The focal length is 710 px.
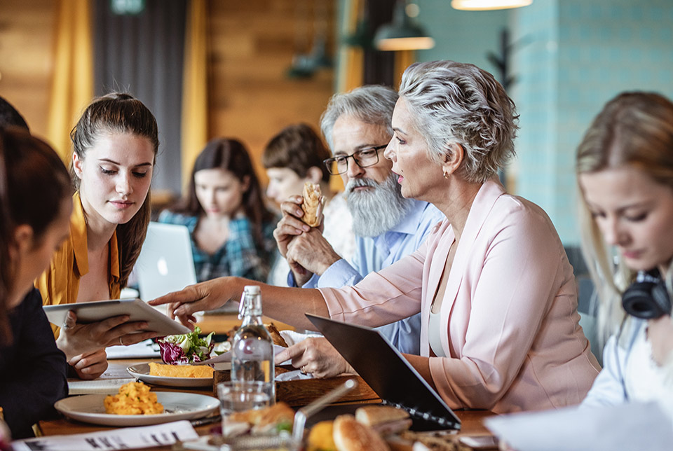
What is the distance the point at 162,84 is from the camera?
781 centimetres

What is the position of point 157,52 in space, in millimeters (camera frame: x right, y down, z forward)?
(-1954, -1893, 7793)

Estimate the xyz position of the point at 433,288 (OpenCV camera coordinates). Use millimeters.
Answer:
(258, 169, 1899)

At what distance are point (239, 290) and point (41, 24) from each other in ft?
22.5

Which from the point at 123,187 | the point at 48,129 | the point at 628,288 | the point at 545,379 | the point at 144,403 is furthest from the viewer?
the point at 48,129

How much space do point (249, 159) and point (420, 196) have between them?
8.40ft

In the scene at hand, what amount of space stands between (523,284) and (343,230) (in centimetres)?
173

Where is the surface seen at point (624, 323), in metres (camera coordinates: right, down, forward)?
(0.49, 0.17, 1.21)

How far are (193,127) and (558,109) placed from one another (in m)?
4.10

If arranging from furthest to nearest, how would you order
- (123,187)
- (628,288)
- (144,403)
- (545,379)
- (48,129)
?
(48,129), (123,187), (545,379), (144,403), (628,288)

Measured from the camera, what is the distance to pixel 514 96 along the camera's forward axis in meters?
6.36

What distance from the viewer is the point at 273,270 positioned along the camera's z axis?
3857 mm

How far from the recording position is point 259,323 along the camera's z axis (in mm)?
1363

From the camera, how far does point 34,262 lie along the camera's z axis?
1.16 meters

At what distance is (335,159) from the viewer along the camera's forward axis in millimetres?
2590

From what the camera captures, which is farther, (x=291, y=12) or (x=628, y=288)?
(x=291, y=12)

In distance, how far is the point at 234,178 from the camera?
417cm

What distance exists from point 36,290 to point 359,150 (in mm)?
1344

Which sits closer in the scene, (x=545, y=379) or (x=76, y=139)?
(x=545, y=379)

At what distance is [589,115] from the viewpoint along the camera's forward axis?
546 cm

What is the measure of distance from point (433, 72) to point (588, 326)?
0.91m

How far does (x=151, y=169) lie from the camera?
2.12 meters

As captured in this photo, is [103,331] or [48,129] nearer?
[103,331]
